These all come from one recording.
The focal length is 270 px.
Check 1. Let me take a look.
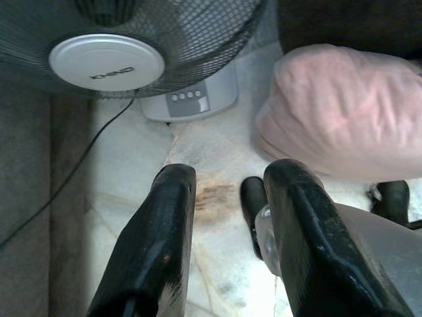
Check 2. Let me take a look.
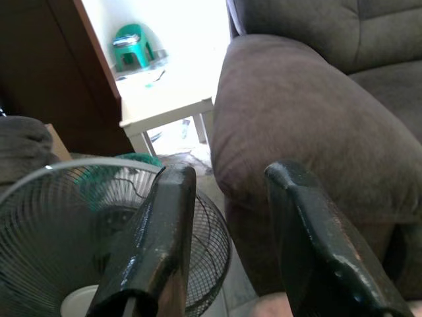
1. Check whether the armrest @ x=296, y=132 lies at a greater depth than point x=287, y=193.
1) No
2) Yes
2)
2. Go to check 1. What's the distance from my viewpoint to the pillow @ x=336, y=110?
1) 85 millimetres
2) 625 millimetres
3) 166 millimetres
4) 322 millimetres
4)
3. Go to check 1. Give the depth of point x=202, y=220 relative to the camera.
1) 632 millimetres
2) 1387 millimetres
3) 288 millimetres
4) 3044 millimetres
1)
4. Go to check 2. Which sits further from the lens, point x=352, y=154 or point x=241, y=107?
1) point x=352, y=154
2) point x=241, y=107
2)
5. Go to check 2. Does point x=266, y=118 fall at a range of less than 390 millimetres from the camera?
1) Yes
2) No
1)
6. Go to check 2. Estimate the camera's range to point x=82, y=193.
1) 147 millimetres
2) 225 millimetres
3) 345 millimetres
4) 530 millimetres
3)
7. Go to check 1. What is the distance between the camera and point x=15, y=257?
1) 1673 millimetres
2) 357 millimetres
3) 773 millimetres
2)
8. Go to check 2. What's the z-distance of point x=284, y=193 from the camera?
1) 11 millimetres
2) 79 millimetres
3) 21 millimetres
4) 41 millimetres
2)
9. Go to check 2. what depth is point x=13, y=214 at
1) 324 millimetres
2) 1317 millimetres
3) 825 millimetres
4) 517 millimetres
1)
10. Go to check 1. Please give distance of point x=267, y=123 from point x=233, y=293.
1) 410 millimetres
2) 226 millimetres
1)
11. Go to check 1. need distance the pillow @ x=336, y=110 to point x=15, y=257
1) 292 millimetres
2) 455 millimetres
2)
